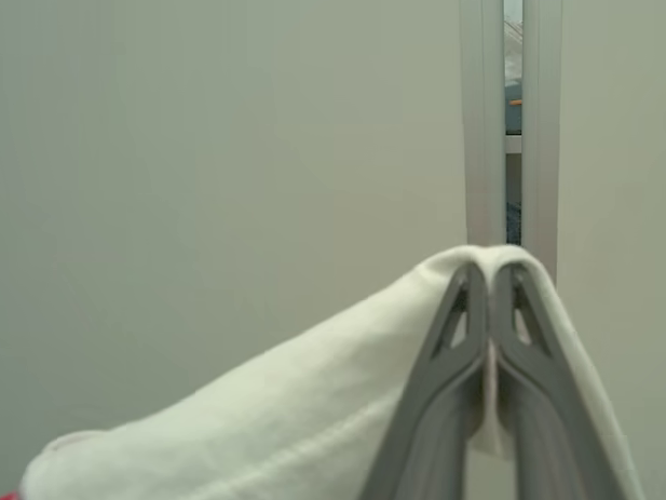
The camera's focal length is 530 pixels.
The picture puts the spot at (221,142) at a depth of fifty-four centimetres.
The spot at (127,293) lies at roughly sixty-four centimetres from the camera.
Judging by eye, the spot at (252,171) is fifty-four centimetres from the camera.
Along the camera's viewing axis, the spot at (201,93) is fifty-three centimetres out.
